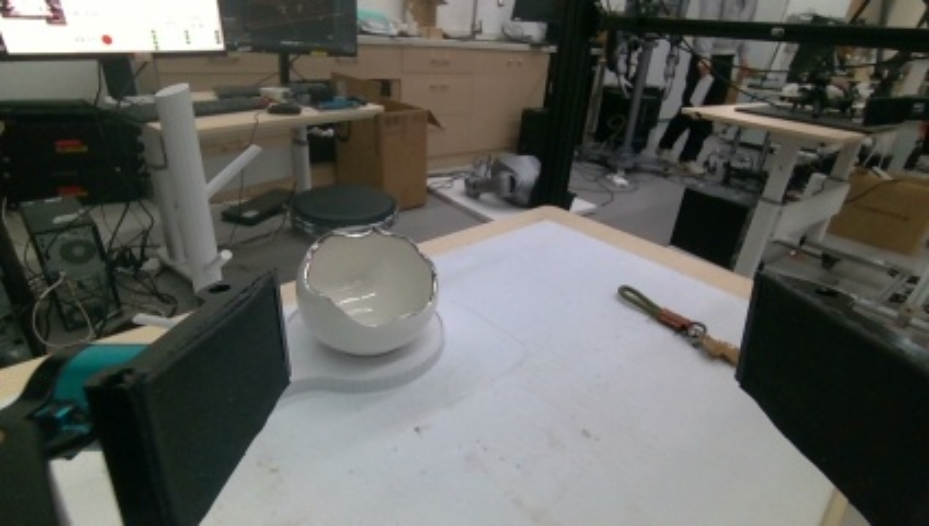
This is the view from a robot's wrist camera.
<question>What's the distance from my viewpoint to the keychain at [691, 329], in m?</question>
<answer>0.550 meters.</answer>
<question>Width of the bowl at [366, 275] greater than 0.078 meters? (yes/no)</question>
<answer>Yes.</answer>
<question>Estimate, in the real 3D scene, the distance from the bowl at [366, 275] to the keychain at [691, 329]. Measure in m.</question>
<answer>0.375 meters.</answer>
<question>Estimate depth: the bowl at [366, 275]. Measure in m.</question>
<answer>0.505 meters.</answer>
